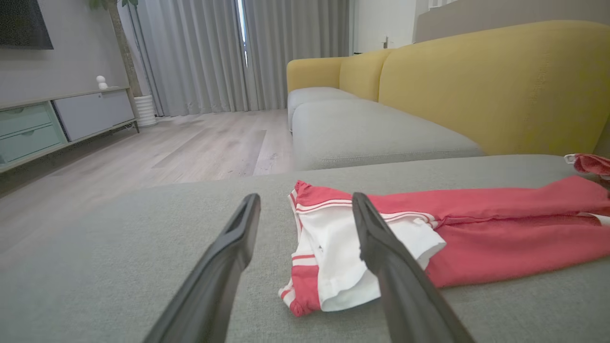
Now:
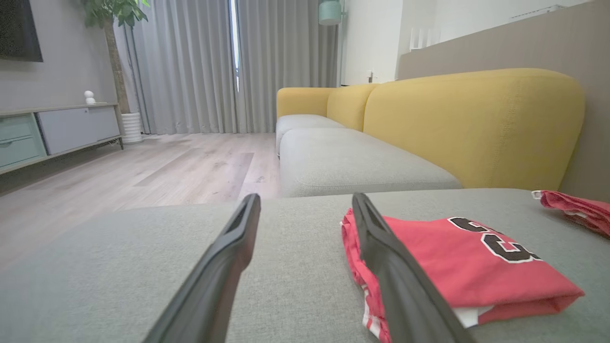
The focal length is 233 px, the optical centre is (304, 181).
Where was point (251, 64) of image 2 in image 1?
[259, 37]
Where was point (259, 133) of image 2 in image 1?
[271, 110]
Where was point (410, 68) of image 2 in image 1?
[428, 29]
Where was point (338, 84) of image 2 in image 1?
[351, 52]
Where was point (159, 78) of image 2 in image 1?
[167, 59]
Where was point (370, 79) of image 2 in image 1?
[385, 44]
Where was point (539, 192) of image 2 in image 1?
[573, 156]
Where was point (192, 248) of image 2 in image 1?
[208, 222]
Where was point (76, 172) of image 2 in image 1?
[97, 157]
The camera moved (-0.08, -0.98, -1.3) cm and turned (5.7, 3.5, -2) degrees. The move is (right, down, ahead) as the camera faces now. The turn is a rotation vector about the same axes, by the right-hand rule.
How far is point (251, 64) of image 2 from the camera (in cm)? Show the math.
Same point in image 1: (259, 37)
Lens distortion: small
Without the rotation = (259, 37) rotated by (-5.7, -3.5, 2) degrees = (251, 64)
Parallax in x = 251 - 251 = 0 px, too small to triangulate
Estimated depth ≈ 333.2 cm
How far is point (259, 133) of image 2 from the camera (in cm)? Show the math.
Same point in image 1: (271, 110)
Lens distortion: small
Without the rotation = (271, 110) rotated by (-5.7, -3.5, 2) degrees = (259, 133)
Parallax in x = 259 - 259 = 0 px, too small to triangulate
Estimated depth ≈ 351.6 cm
